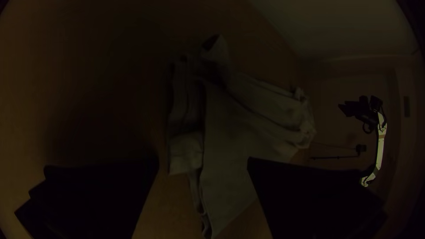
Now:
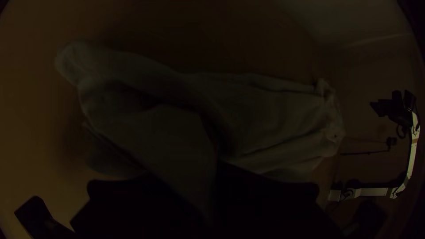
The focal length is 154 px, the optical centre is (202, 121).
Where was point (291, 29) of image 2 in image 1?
[277, 44]
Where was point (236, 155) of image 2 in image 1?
[249, 126]
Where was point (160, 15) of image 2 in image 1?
[206, 24]
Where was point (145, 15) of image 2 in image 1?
[198, 21]
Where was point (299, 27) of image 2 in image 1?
[282, 43]
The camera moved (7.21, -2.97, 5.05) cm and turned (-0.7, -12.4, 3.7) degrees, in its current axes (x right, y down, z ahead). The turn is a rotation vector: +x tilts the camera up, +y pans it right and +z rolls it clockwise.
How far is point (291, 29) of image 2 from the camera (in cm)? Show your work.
Same point in image 1: (277, 44)
Lens distortion: too large to triangulate
Depth ≈ 28.8 cm
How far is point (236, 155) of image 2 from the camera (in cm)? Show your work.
Same point in image 1: (249, 126)
Lens distortion: small
With the camera's turn undone = (249, 126) rotated by (0.7, 12.4, -3.7) degrees = (289, 120)
Disparity in x = 289 − 236 = 53 px
Pixels from centre = 289 − 202 = 87 px
Depth = (focal length × move right − pixels from centre × move ahead) ÷ disparity = (154 × 7.21 − 87 × 5.05) ÷ 53 = (1110.34 − 439.35) ÷ 53 = 670.99 ÷ 53 = 12.7 cm
